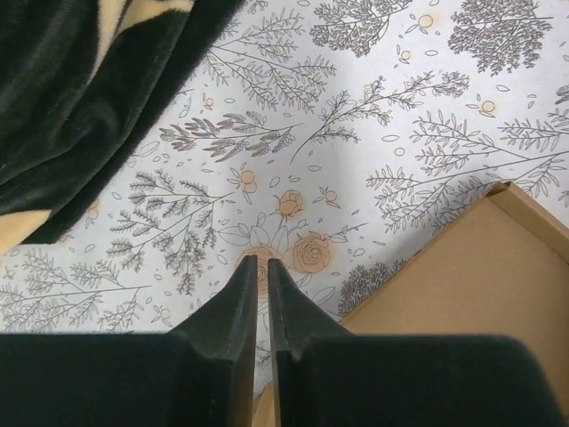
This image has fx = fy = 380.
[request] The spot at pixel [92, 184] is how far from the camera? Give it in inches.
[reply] 12.2 inches
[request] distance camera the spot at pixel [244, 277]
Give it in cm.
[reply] 11.7 centimetres
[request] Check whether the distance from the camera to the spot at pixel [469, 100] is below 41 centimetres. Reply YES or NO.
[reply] YES
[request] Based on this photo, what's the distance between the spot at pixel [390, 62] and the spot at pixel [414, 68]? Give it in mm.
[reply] 17 millimetres
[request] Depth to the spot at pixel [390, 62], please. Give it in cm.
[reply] 26.8 centimetres
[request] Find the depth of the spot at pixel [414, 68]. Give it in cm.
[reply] 26.5 centimetres
